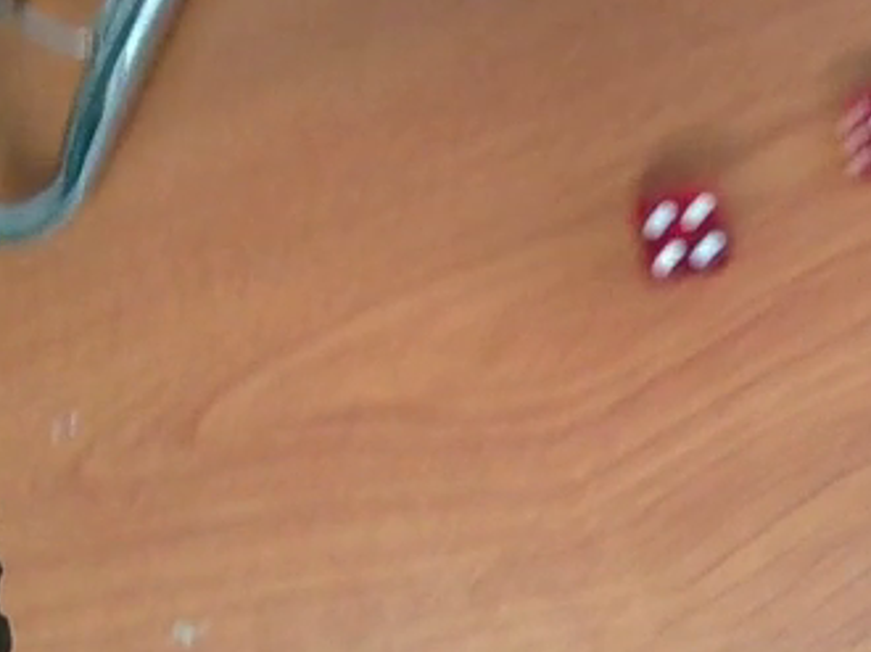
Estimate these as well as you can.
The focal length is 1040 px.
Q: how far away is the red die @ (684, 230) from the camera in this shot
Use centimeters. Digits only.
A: 18.6
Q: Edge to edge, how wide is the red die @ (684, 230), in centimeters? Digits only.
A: 1.5
